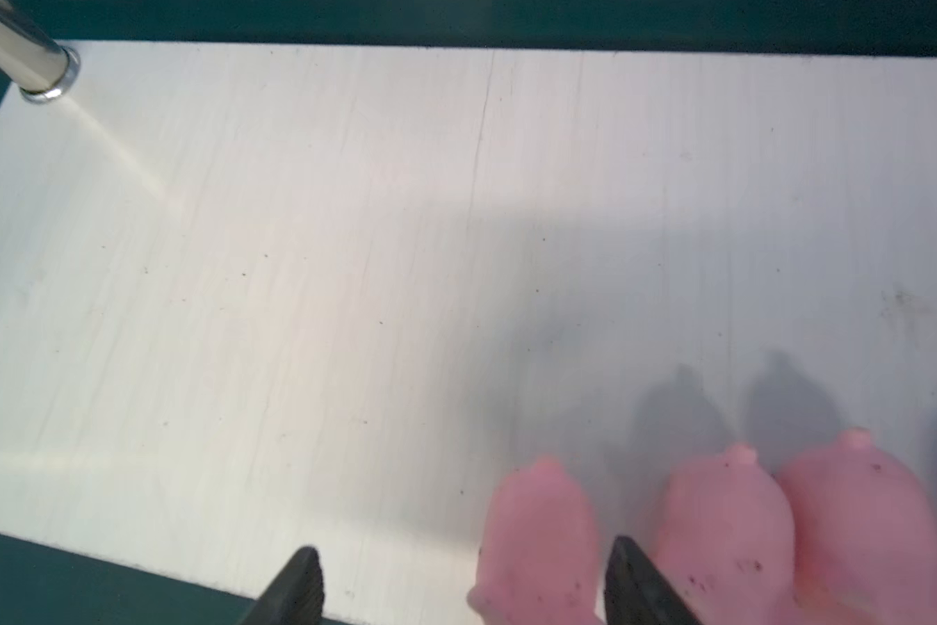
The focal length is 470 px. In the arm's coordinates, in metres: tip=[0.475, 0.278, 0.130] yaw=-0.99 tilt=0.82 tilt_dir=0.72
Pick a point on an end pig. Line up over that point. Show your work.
End pig: pixel (539, 553)
Spot straight below the gripper: (467, 548)
Error right in the picture ≈ 0.021 m
Error up in the picture ≈ 0.002 m
Picture right, in the arm's axes = (cos(yaw), sin(yaw)) = (cos(-0.99), sin(-0.99)) = (0.549, -0.836)
Picture up, in the arm's axes = (-sin(yaw), cos(yaw)) = (0.836, 0.549)
Move = error right × picture right + error up × picture up = 0.021 × (0.549, -0.836) + 0.002 × (0.836, 0.549) = (0.013, -0.016) m
Target = tip + move = (0.475, 0.278) + (0.013, -0.016) = (0.488, 0.262) m
Distance to move = √(0.013² + (-0.016)²) = 0.021 m
Lined up before moving (within 0.02 m)? 0.021 ≥ 0.02, so no
